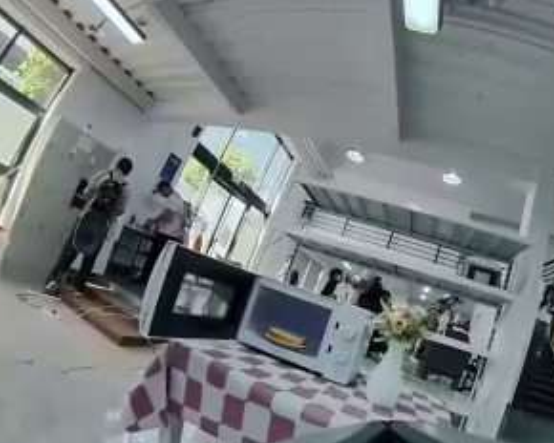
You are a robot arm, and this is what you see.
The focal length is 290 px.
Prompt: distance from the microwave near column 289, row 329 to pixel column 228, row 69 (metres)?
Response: 3.11

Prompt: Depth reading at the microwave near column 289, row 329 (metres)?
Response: 0.95

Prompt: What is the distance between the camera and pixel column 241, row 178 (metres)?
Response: 5.95

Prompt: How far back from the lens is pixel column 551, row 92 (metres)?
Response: 1.42

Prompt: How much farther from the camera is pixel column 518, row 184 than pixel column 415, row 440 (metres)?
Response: 2.01

